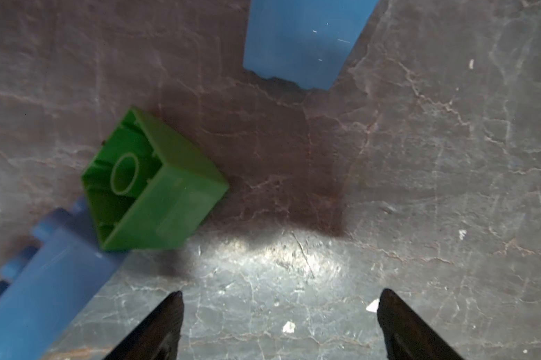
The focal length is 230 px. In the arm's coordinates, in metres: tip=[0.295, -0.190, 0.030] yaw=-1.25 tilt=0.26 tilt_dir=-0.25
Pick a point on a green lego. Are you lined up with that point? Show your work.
Green lego: pixel (155, 185)
Where the gripper would land: (272, 270)
Error right in the image ≈ -0.036 m
Error up in the image ≈ 0.052 m
Image right, in the arm's axes = (cos(yaw), sin(yaw)) = (cos(-1.25), sin(-1.25)) = (0.315, -0.949)
Image up, in the arm's axes = (-sin(yaw), cos(yaw)) = (0.949, 0.315)
Move = error right × image right + error up × image up = -0.036 × (0.315, -0.949) + 0.052 × (0.949, 0.315) = (0.038, 0.051) m
New position = tip + move = (0.295, -0.190) + (0.038, 0.051) = (0.333, -0.139) m
Distance to move = √(0.038² + 0.051²) = 0.064 m
Lined up (within 0.02 m)? 0.064 ≥ 0.02, so no
